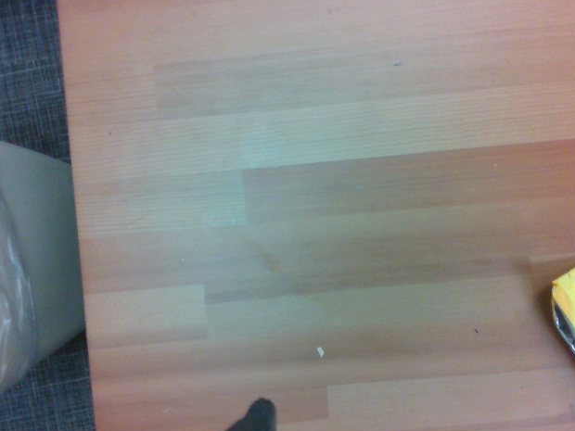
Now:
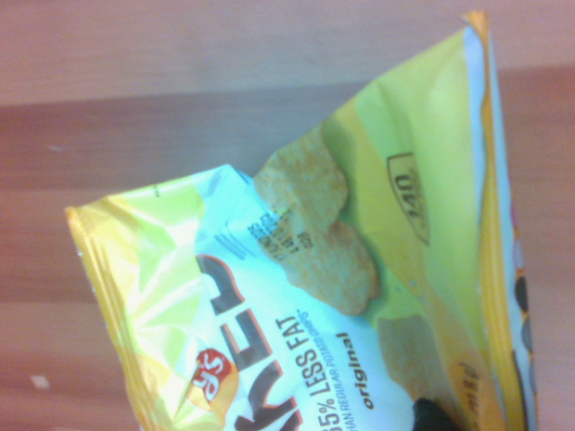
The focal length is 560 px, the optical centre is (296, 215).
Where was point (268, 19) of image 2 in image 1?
[484, 111]
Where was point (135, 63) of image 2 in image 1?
[397, 138]
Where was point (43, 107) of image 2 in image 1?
[331, 167]
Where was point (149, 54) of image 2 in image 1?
[407, 132]
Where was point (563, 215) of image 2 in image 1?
out of view
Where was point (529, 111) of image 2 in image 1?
out of view
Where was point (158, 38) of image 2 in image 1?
[413, 122]
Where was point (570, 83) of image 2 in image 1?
out of view
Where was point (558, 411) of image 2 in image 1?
out of view
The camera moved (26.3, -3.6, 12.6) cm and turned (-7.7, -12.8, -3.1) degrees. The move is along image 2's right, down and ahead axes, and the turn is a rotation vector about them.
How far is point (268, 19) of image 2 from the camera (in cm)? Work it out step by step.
Same point in image 1: (484, 111)
Lens distortion: small
Without the rotation = (484, 111) rotated by (7.7, 12.8, 3.1) degrees = (656, 29)
Disparity in x = 656 - 268 = 388 px
Pixels from centre = 656 - 296 = 360 px
Depth = (focal length * move right - pixels from centre * move ahead) / disparity = (560 * 26.3 - 360 * 12.6) / 388 = (14728 - 4536) / 388 = 10192 / 388 = 26.3 cm
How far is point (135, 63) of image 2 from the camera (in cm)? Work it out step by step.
Same point in image 1: (397, 138)
Lens distortion: small
Without the rotation = (397, 138) rotated by (7.7, 12.8, 3.1) degrees = (546, 60)
Disparity in x = 546 - 135 = 411 px
Pixels from centre = 546 - 296 = 250 px
Depth = (focal length * move right - pixels from centre * move ahead) / disparity = (560 * 26.3 - 250 * 12.6) / 411 = (14728 - 3150) / 411 = 11578 / 411 = 28.2 cm
